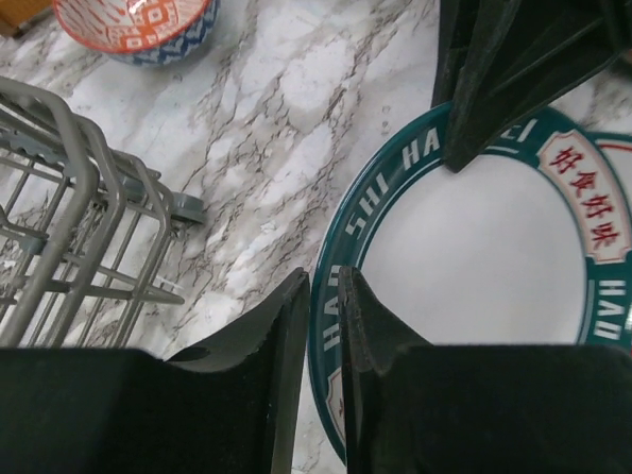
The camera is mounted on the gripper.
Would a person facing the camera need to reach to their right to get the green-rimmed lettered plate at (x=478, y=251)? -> no
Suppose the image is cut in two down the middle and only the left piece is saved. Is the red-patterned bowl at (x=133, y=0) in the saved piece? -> yes
